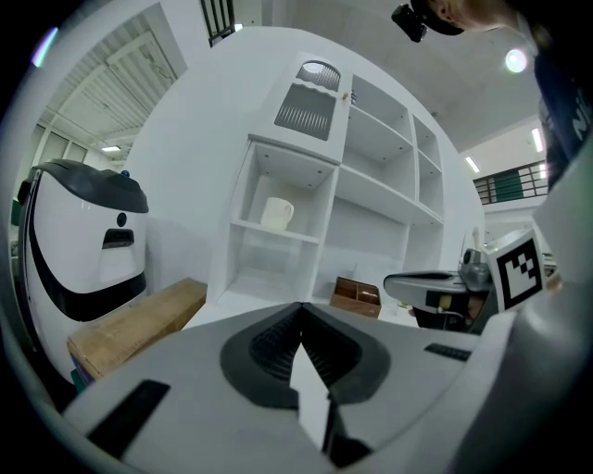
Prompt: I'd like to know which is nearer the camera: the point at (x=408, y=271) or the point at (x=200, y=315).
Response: the point at (x=200, y=315)

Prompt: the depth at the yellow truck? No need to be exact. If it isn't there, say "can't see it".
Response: can't see it

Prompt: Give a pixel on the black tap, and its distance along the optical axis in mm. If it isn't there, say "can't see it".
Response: can't see it

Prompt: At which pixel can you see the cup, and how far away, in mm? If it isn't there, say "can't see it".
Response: (x=276, y=213), 409 millimeters

